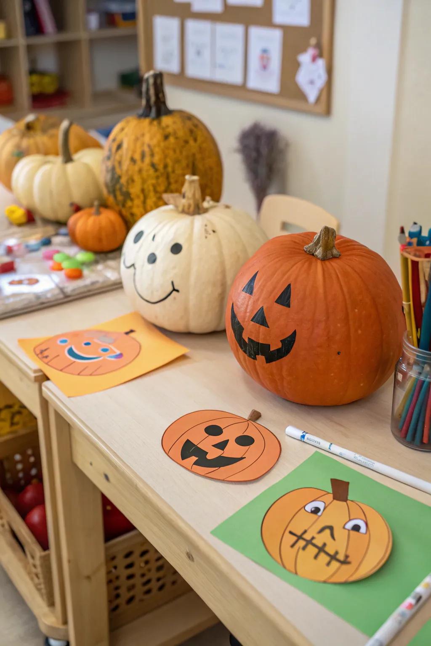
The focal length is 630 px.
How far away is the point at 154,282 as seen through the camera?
1.04m

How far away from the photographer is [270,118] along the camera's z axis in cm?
320

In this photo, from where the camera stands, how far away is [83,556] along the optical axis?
113 cm

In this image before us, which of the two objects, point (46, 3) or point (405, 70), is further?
point (46, 3)

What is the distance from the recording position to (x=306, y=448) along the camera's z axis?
80cm

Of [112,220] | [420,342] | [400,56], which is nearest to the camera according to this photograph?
[420,342]

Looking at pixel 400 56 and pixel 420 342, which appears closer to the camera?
pixel 420 342

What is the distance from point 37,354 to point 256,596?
58 cm

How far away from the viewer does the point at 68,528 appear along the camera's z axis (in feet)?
3.61

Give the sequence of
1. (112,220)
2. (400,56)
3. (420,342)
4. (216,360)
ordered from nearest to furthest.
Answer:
1. (420,342)
2. (216,360)
3. (112,220)
4. (400,56)

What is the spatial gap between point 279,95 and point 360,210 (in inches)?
29.0

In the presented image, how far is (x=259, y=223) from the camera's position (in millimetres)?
1957

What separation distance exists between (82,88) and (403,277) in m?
3.96

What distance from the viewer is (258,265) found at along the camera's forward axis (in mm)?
880

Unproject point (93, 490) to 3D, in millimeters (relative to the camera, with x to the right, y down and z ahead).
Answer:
(-212, 290, 1093)

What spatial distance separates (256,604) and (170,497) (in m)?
0.17

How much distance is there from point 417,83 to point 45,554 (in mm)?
2131

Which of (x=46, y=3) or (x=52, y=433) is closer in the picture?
(x=52, y=433)

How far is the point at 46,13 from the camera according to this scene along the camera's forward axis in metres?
3.89

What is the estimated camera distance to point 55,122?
1726 mm

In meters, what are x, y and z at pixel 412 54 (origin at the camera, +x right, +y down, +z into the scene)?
(0.75, -1.03, 2.41)

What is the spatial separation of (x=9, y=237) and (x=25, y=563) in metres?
0.75

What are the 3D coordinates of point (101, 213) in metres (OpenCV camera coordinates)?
(-0.25, -0.24, 1.40)
